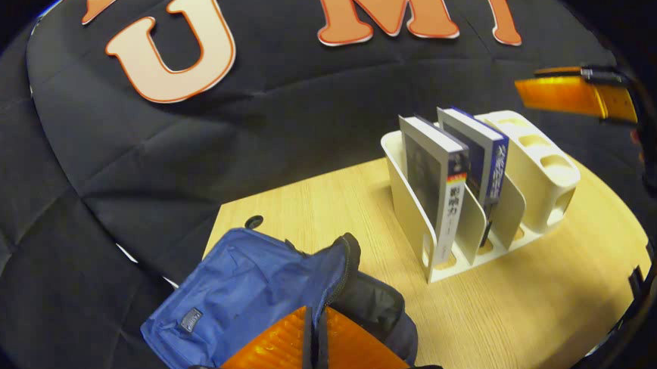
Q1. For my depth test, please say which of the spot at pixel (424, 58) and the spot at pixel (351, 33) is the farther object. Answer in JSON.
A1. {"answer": "spot at pixel (424, 58)"}

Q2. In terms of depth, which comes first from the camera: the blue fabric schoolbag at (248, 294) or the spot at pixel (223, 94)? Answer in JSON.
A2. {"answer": "blue fabric schoolbag at (248, 294)"}

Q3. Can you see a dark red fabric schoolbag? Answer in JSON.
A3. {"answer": false}

